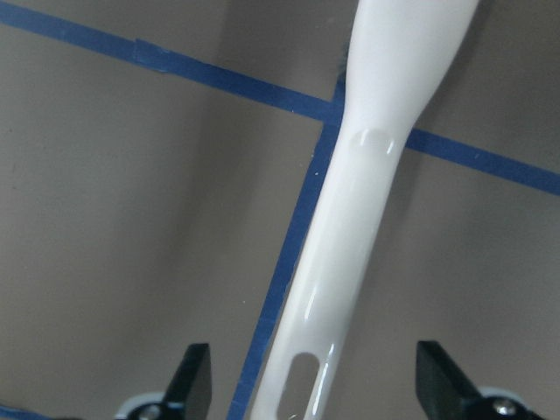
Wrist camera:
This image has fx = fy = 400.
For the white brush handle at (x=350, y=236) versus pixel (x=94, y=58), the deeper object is pixel (x=94, y=58).
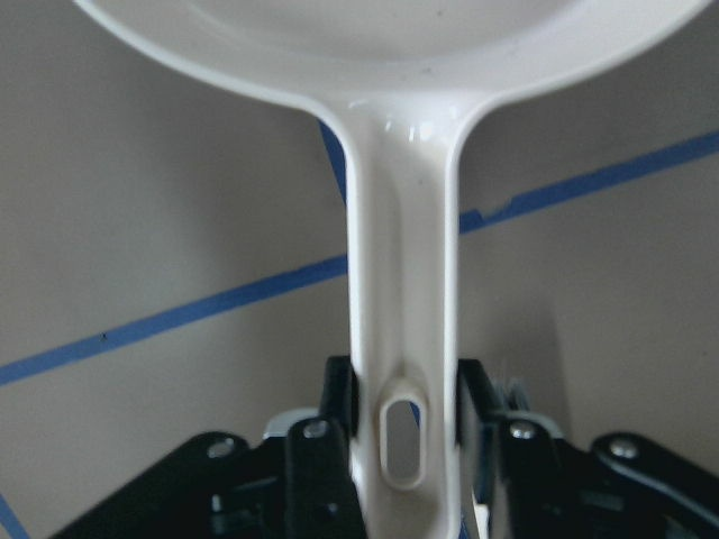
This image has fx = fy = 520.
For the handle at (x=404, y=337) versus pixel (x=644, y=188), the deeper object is pixel (x=644, y=188).
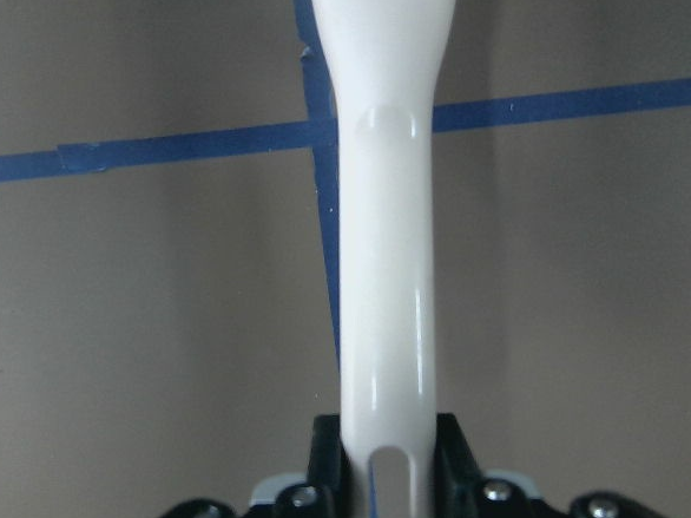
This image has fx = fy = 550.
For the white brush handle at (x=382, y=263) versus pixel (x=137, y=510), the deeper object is pixel (x=137, y=510).
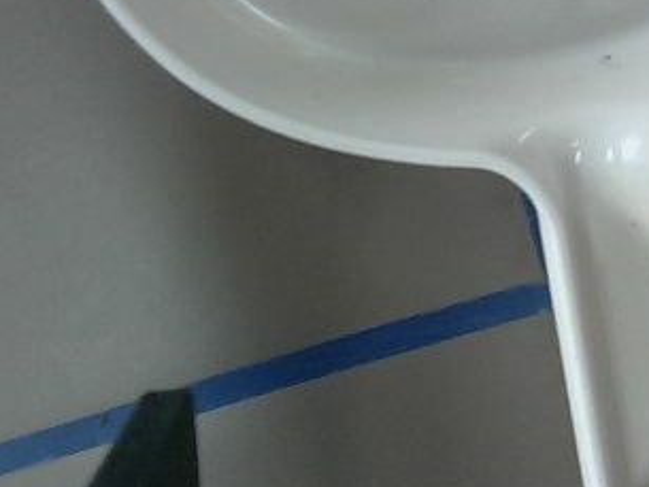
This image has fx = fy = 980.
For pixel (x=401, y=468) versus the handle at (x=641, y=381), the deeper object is pixel (x=401, y=468).
